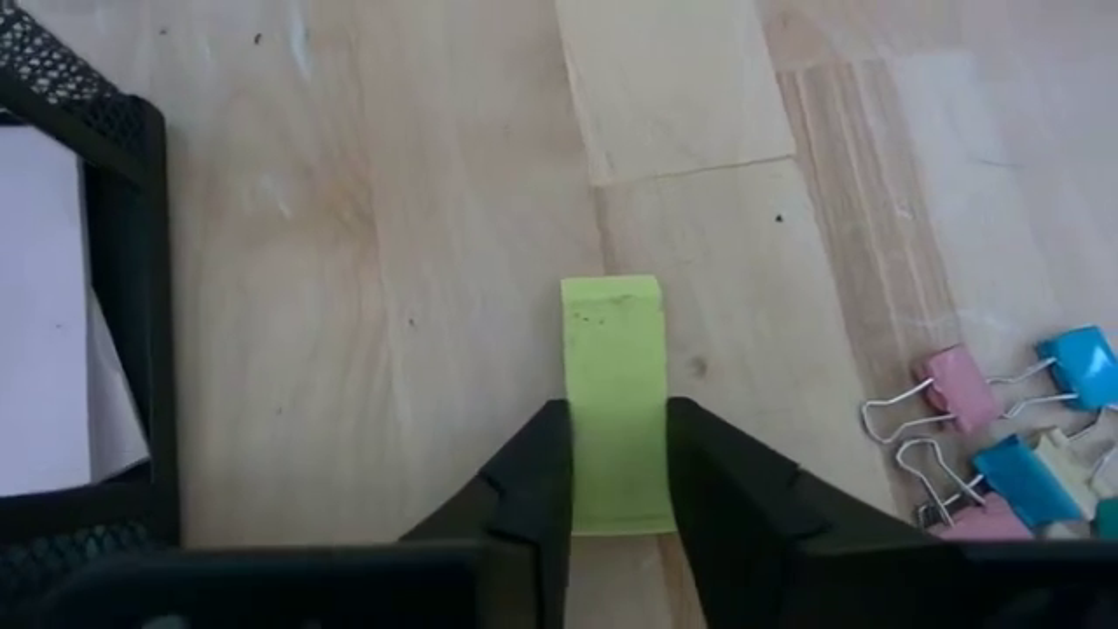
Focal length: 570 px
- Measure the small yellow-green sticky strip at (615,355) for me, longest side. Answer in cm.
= 4
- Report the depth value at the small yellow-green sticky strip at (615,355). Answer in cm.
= 10
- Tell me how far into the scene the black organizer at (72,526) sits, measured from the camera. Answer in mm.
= 90
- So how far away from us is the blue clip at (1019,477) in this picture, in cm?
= 10
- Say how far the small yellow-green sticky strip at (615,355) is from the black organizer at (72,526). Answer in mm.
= 92
